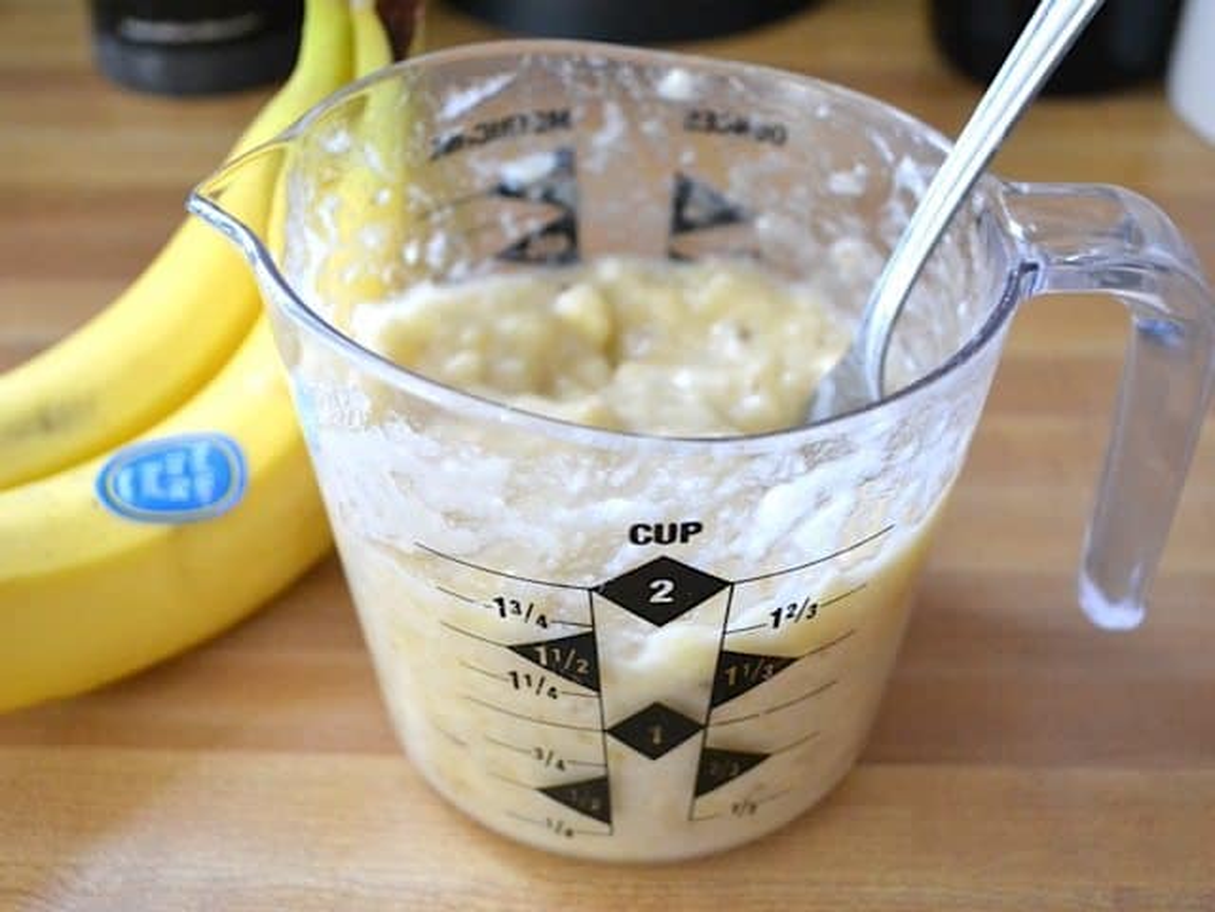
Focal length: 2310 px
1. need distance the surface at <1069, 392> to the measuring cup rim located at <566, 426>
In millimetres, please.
197
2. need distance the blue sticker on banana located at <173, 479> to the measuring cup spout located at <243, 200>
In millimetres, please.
60
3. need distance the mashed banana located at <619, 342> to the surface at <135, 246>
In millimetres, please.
147
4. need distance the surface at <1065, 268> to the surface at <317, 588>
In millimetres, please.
167
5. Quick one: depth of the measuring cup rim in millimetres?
334
